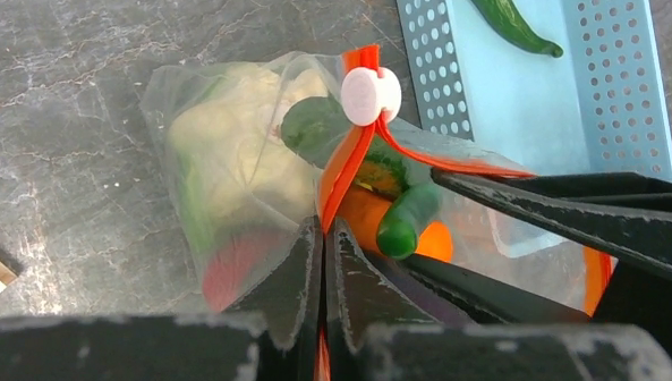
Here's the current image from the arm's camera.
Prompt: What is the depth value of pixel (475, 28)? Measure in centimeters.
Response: 45

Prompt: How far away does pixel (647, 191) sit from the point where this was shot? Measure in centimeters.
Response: 17

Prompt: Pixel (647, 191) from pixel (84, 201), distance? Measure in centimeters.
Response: 33

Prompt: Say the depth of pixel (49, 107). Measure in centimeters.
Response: 33

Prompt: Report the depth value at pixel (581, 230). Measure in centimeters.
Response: 13

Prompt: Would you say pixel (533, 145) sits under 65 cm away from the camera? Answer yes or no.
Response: yes

